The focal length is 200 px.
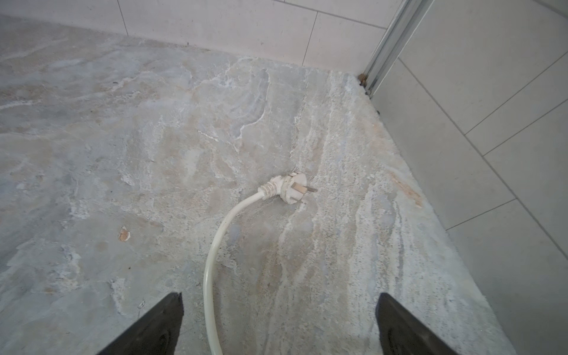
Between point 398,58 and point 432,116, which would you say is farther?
point 398,58

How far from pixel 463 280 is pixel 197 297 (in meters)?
0.27

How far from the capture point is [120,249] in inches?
6.18

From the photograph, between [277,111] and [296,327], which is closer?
[296,327]

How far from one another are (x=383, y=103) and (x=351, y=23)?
0.516 feet

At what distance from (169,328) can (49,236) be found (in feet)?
0.48

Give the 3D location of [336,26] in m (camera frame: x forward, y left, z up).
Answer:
(0.363, -0.115, 0.280)

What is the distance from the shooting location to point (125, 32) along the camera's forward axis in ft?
1.08

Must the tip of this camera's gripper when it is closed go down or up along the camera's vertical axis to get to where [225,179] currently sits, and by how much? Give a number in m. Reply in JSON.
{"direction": "up", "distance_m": 0.061}

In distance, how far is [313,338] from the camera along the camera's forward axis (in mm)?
155

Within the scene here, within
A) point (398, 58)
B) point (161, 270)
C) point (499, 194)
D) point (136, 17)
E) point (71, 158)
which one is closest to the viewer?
point (161, 270)

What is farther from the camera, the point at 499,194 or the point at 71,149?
the point at 499,194

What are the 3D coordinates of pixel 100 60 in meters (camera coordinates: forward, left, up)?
(0.263, 0.227, 0.161)

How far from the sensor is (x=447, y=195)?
0.30 meters

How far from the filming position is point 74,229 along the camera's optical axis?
0.514 ft

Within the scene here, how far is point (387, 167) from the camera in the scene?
280mm

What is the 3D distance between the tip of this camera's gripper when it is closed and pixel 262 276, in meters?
0.08

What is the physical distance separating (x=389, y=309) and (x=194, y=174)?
0.19 m

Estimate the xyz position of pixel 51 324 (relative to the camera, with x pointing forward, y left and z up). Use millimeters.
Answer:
(126, 142, -80)

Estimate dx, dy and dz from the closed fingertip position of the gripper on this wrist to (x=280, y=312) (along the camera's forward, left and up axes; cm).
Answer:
(6.4, -0.6, -4.0)

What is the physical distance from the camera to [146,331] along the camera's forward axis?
0.07 m

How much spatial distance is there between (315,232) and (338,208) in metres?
0.04

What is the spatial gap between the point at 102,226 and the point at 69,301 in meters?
0.05

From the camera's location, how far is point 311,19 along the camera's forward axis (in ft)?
1.15

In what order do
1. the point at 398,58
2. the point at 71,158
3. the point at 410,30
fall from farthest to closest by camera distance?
the point at 398,58
the point at 410,30
the point at 71,158

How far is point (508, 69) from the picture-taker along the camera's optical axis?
243 mm

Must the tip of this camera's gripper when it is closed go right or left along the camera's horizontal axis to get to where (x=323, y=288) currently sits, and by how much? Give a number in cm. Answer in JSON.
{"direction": "right", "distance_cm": 4.4}
